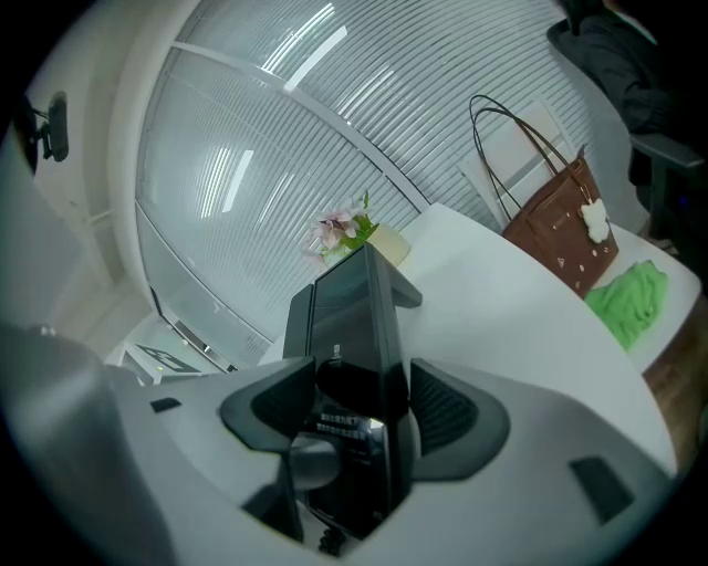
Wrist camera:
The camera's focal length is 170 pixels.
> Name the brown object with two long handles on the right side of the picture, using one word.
Bag
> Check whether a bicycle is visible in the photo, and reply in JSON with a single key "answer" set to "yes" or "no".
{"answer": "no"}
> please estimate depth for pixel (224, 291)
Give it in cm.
76.9 cm
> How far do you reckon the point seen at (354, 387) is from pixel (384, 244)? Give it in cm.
23.9 cm
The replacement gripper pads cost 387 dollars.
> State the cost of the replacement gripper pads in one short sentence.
The replacement gripper pads cost 387 dollars.
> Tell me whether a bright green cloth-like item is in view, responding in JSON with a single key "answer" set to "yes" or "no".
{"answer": "yes"}
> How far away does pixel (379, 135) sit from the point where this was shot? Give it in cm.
35.9 cm
